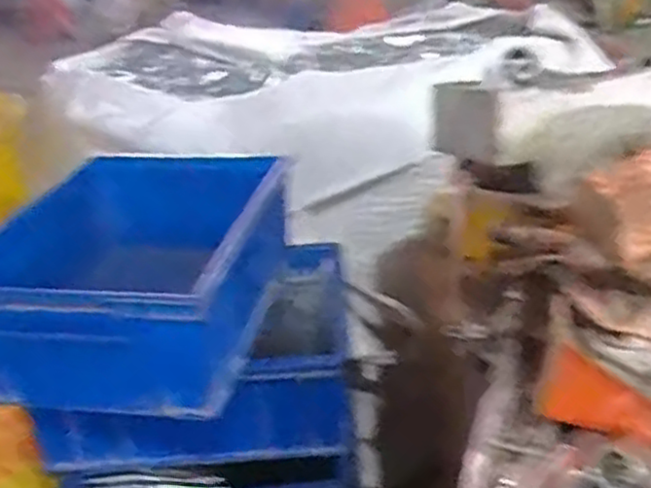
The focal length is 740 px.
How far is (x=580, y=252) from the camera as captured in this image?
49.7 centimetres

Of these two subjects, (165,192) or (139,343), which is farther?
(165,192)

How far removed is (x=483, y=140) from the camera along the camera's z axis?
0.63m

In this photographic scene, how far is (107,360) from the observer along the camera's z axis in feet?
2.15

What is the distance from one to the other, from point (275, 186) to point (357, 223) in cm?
25.7

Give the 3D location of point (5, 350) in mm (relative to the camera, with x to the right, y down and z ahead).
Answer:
(-284, 95, 656)

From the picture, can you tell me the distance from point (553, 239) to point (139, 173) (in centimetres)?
49.4

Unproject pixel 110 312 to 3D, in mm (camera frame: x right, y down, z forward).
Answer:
(-179, 57, 617)

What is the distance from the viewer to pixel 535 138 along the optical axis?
59.2 cm

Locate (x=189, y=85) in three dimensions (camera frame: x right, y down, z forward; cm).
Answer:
(-27.5, -32.1, 149.4)

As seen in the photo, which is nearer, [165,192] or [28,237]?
[28,237]

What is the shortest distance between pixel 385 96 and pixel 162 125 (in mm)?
340

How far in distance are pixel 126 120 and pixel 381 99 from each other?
40.8 centimetres

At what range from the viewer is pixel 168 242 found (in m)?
0.86

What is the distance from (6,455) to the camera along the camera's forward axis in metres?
1.03

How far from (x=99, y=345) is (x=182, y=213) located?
0.848ft

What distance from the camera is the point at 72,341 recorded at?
63.7 cm

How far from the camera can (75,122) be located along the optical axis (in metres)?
0.97

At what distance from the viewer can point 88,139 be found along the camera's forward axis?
1013mm

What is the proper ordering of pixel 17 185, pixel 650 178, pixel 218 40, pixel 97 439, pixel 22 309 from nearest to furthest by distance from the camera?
pixel 650 178, pixel 22 309, pixel 97 439, pixel 17 185, pixel 218 40

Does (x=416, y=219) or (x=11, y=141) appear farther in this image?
(x=416, y=219)

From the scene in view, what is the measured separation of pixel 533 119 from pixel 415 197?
46.6 centimetres

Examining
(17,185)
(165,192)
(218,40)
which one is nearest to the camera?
(165,192)
